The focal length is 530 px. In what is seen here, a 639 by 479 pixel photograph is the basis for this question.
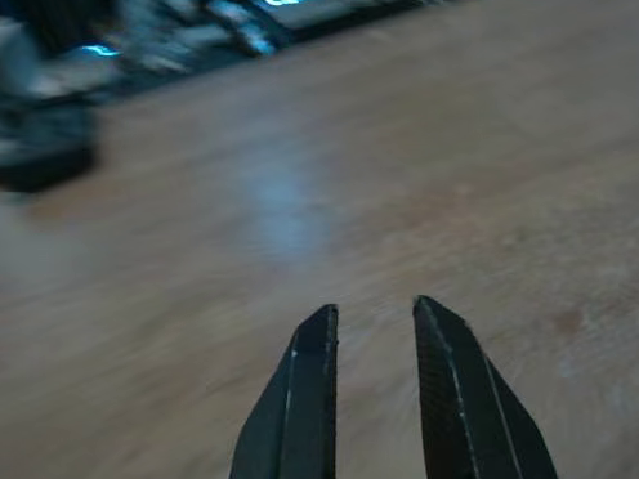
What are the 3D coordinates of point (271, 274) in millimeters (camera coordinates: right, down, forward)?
(-26, 20, 294)

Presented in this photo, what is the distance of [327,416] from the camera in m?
0.070

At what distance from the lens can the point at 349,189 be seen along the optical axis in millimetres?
354

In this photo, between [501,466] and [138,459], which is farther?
[138,459]

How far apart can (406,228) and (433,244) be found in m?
0.023

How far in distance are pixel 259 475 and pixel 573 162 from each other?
0.997ft

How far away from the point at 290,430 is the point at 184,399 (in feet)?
0.587

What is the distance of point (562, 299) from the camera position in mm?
227

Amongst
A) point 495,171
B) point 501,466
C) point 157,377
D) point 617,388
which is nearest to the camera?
point 501,466

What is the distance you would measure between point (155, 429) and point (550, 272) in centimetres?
19.0

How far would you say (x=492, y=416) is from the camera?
0.071m

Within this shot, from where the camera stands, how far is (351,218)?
0.323 meters

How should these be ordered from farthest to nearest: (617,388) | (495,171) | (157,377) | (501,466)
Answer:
1. (495,171)
2. (157,377)
3. (617,388)
4. (501,466)

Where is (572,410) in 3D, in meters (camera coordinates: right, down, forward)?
(0.090, 0.061, 0.183)

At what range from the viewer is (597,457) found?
166 millimetres

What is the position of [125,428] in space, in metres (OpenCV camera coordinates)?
(-0.084, 0.082, 0.229)

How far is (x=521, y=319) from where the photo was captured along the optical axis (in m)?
0.223

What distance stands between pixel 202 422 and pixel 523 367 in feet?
0.433

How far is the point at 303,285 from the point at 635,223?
169 millimetres

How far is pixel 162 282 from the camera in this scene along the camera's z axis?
31.5 centimetres

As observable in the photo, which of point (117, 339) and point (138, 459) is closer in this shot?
point (138, 459)

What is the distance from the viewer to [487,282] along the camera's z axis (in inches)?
9.72
